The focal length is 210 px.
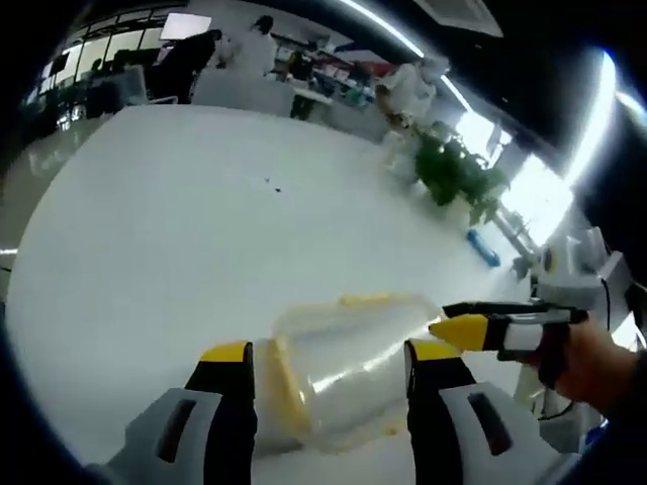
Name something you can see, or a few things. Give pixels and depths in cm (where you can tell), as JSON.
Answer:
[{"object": "potted plant", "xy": [454, 173], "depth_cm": 55.4}, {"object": "white table", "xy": [172, 221], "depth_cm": 22.3}, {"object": "clear plastic food container", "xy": [348, 365]}, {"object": "yellow latch", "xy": [279, 381]}]

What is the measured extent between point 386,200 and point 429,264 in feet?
0.722

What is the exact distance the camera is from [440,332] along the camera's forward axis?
0.144 meters

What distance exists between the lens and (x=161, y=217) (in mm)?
217

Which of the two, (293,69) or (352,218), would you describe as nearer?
(352,218)

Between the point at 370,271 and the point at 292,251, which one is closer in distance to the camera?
the point at 292,251

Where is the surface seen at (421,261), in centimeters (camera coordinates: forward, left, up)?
(41.0, -18.6, -3.7)

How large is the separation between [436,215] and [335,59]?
438.5 cm

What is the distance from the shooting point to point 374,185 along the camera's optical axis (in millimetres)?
603

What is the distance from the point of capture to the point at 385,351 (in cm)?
18.8

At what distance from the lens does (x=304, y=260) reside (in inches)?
11.04

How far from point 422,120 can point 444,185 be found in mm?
1030

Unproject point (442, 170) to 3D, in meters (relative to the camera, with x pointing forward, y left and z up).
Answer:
(0.583, -0.355, 0.229)

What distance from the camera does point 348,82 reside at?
3558 mm

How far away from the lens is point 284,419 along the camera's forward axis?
0.133 meters

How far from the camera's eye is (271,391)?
0.486 ft

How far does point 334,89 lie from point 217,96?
3831mm

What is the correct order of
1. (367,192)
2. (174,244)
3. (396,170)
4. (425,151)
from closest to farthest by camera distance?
1. (174,244)
2. (367,192)
3. (425,151)
4. (396,170)
